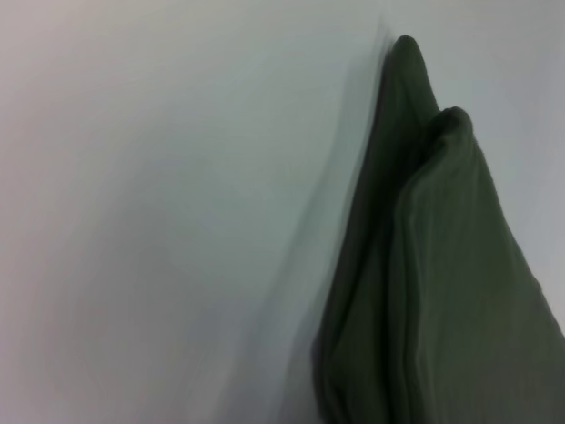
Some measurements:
Query: What distance separates the spot at pixel (x=343, y=222) from the camera?
Result: That's 21.3 centimeters.
Query: Work out which of the spot at pixel (x=273, y=15) and the spot at pixel (x=188, y=176) is closer to the camera.
Result: the spot at pixel (x=188, y=176)
Query: Estimate the distance between the camera and the spot at pixel (x=485, y=144).
Result: 34.9 centimeters, roughly.
Query: Can you tell how far the spot at pixel (x=216, y=25) is from the camera?
Result: Its depth is about 16.5 centimeters.
Query: Determine whether the spot at pixel (x=204, y=295) is located at a distance greater than 9 centimeters from the camera. (Y/N)
Result: Y
Query: Any idea how far the spot at pixel (x=485, y=144) is from the spot at pixel (x=204, y=295)?
Result: It's about 25.4 centimeters.
Query: depth of the spot at pixel (x=221, y=227)
Result: The camera is 16.1 centimeters from the spot at pixel (x=221, y=227).
